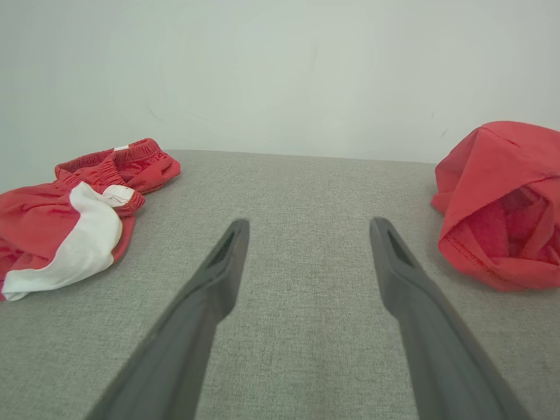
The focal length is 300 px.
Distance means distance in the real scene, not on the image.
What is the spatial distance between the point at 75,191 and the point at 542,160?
15.28 inches

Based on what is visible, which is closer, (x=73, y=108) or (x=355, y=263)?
(x=355, y=263)

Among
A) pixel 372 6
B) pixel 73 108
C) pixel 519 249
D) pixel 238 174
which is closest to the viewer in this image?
pixel 519 249

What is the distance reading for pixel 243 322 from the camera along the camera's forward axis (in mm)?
205

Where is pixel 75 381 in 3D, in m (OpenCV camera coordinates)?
(-0.124, 0.104, 0.180)

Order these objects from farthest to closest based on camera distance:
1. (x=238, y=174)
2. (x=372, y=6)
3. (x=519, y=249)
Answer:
(x=372, y=6)
(x=238, y=174)
(x=519, y=249)

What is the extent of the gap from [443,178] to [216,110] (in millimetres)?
453

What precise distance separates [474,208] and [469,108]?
17.61 inches

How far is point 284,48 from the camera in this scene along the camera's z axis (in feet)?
1.778

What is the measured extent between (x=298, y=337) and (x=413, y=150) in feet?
1.752

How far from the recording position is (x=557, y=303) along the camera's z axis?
204 mm

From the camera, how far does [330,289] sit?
0.736ft

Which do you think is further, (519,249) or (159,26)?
(159,26)

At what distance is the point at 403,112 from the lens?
1.873 feet

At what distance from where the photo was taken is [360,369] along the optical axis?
0.580 feet

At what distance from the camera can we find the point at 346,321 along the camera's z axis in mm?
202

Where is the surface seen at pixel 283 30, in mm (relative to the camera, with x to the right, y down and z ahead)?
(8, -318, 528)

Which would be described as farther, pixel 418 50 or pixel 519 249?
pixel 418 50

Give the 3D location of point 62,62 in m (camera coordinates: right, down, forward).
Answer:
(-0.416, -0.284, 0.593)

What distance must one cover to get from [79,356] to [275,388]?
0.128 m

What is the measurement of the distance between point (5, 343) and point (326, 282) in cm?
22.6

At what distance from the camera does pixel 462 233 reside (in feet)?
0.742

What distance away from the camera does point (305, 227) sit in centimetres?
28.7
